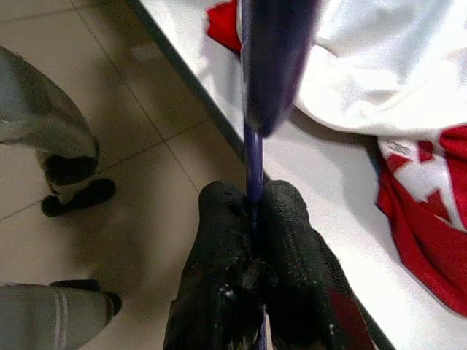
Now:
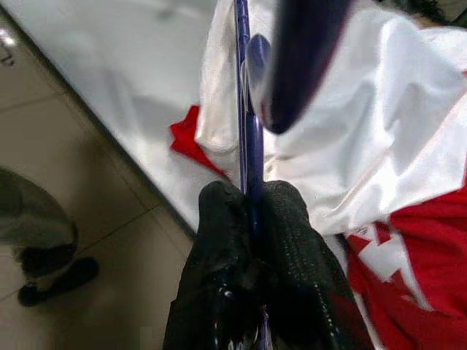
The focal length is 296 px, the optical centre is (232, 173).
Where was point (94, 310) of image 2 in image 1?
[110, 227]
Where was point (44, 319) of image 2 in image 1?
[65, 228]
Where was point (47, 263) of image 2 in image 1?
[69, 173]
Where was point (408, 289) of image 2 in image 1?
[444, 208]
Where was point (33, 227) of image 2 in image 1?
[58, 132]
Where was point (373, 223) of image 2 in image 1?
[417, 142]
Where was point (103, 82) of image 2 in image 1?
out of view
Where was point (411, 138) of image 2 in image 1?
out of view
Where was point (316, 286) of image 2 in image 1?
on the gripper
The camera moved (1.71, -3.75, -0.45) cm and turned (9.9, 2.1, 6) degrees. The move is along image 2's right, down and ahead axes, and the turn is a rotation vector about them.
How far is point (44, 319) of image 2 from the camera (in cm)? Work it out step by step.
In image 1: (65, 228)
Lens distortion: small
Without the rotation = (65, 228) rotated by (-9.9, -2.1, -6) degrees = (51, 305)
Parallax in y = 305 - 319 = -14 px
Pixels from centre = 305 - 173 = 132 px
Depth = (focal length * move down - pixels from centre * move ahead) / parallax = (296 * (-3.75) - 132 * (-0.45)) / (-14) = (-1110 - (-59.4)) / (-14) = -1050.6 / (-14) = 75.0 cm
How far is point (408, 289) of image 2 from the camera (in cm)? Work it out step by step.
In image 1: (444, 208)
Lens distortion: small
Without the rotation = (444, 208) rotated by (-9.9, -2.1, -6) degrees = (439, 237)
Parallax in y = 237 - 289 = -52 px
Pixels from centre = 237 - 173 = 64 px
Depth = (focal length * move down - pixels from centre * move ahead) / parallax = (296 * (-3.75) - 64 * (-0.45)) / (-52) = (-1110 - (-28.8)) / (-52) = -1081.2 / (-52) = 20.8 cm
